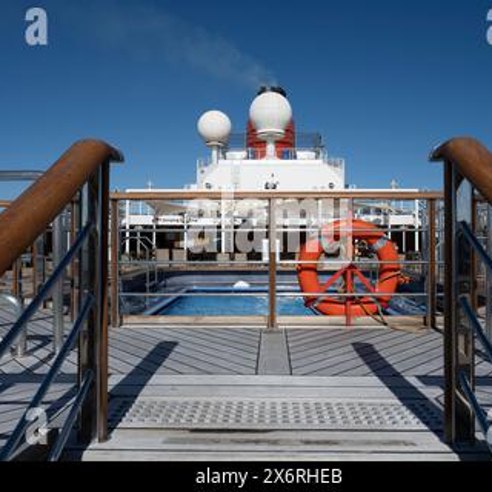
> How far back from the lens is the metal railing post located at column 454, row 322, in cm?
200.6 cm
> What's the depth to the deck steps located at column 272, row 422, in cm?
220.5 cm
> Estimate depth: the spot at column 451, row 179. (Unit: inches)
79.5 in
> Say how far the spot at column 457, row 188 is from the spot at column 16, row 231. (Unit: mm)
1340 mm
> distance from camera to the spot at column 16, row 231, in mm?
1571 mm
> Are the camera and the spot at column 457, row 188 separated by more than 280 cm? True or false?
false
